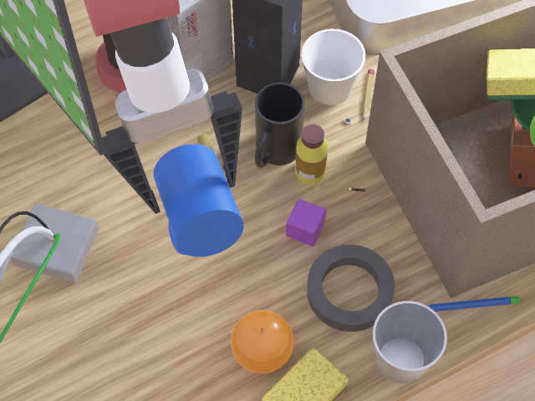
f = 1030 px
Input: please estimate depth for the point at 191,79
In metres, please. Number only.
Output: 0.99
Input: i need the depth for the mug at 197,201
In metres, please. Number only.
Output: 1.07
Input: If I'm looking through this camera, how far away is the point at 486,301? In metres, please. Number only.
Output: 1.35
Input: quick check: the bottle at 311,154 or the point at 180,218 closer to cam?
Output: point at 180,218
Input: Estimate how far the bottle at 311,154 lies from the point at 158,144 in the physical scene. In metres, please. Number only.
Output: 0.24
Input: What's the depth to the point at 500,264? In metres, please. Number only.
Output: 1.32
